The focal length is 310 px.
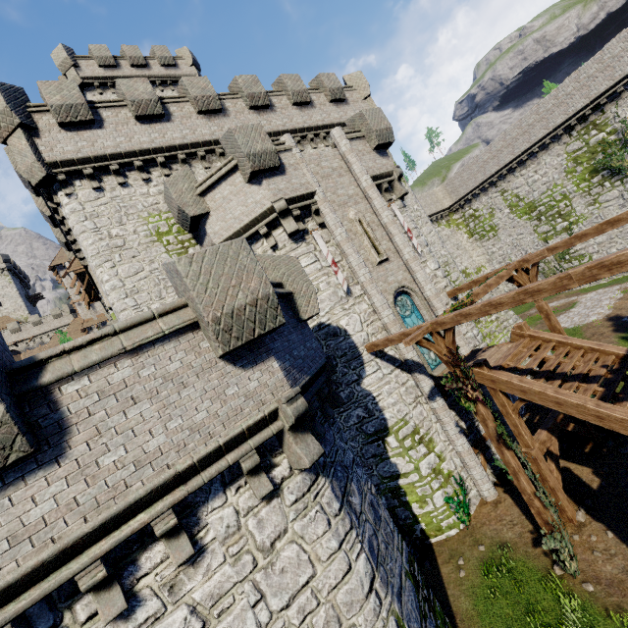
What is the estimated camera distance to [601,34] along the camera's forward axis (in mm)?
74750

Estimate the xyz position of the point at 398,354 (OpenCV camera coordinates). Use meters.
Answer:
(3.55, 1.70, 13.13)

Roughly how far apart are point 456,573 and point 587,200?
102ft

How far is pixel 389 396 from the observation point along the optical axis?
486 inches

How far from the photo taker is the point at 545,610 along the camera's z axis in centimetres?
823

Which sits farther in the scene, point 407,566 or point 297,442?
point 407,566

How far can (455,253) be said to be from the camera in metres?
35.2

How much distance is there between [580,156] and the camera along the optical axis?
26.2 metres

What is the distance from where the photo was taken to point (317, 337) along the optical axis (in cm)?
1272

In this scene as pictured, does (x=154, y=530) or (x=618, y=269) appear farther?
(x=618, y=269)

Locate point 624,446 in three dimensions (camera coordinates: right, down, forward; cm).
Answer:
(1071, 459, 1083)

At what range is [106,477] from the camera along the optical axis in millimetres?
4566

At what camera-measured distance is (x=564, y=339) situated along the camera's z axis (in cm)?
1091

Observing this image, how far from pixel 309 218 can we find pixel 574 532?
13988 millimetres

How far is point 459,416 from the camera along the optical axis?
13547 millimetres

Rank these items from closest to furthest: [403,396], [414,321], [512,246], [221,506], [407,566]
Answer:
[221,506]
[407,566]
[403,396]
[414,321]
[512,246]

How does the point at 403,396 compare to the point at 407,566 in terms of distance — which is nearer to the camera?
the point at 407,566

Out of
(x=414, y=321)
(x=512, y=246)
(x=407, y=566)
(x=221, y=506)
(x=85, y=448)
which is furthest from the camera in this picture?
(x=512, y=246)

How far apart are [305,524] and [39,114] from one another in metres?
17.9

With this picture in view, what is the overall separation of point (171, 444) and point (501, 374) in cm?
966

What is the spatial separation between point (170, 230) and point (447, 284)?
1343 cm

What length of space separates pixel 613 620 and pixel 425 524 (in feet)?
18.5

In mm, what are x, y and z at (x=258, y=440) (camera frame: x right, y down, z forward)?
(-996, 2265, 5641)
